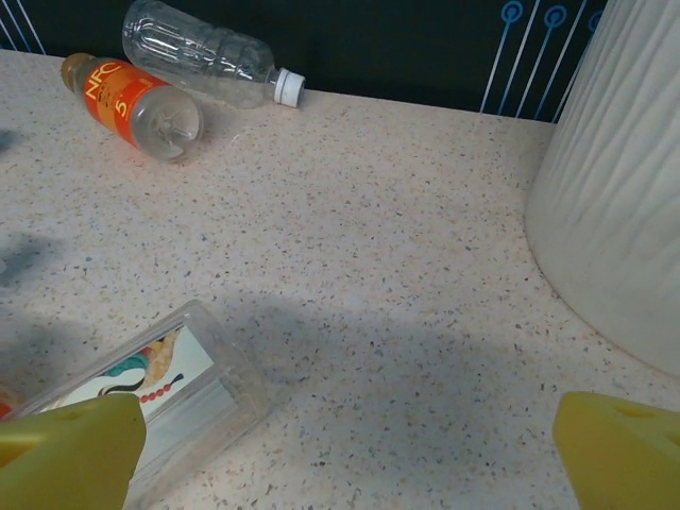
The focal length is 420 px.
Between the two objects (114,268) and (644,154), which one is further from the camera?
(114,268)

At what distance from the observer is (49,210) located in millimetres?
312

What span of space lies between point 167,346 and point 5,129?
1.112 feet

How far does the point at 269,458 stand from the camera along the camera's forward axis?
0.684ft

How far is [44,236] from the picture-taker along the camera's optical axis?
0.296 m

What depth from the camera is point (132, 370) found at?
173mm

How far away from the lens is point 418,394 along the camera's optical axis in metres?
0.231

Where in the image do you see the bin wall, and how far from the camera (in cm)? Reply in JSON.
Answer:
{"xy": [616, 181], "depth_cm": 20.7}

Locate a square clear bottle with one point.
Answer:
(159, 393)

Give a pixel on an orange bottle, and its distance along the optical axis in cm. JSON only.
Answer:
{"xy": [133, 106], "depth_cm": 30.1}

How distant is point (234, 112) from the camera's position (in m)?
0.399

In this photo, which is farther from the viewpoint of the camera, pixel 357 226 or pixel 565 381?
pixel 357 226

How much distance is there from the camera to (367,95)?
443 mm

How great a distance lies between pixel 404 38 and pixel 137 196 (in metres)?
0.280

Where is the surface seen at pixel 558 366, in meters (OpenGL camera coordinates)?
(0.128, -0.063, -0.243)

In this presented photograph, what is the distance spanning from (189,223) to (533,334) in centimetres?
24.8

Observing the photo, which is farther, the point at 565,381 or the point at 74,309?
the point at 74,309

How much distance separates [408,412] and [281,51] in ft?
1.217

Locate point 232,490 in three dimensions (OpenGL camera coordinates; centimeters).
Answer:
(-5.3, -11.1, -19.9)

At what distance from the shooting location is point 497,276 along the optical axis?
0.931ft
